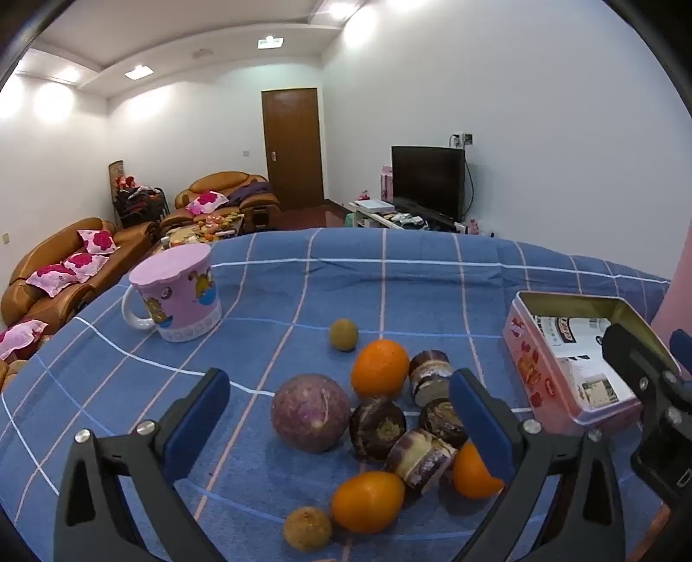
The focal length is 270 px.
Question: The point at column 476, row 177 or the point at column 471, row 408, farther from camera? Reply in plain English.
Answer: Of the point at column 476, row 177 and the point at column 471, row 408, the more distant from the viewpoint is the point at column 476, row 177.

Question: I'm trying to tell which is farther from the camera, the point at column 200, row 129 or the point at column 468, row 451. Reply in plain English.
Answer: Comparing how far the point at column 200, row 129 and the point at column 468, row 451 are from the camera, the farther is the point at column 200, row 129.

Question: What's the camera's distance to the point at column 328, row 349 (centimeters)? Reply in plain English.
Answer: The z-distance from the camera to the point at column 328, row 349 is 23.7 cm.

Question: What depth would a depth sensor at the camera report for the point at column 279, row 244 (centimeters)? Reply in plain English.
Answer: Looking through the camera, the point at column 279, row 244 is about 33.6 cm away.

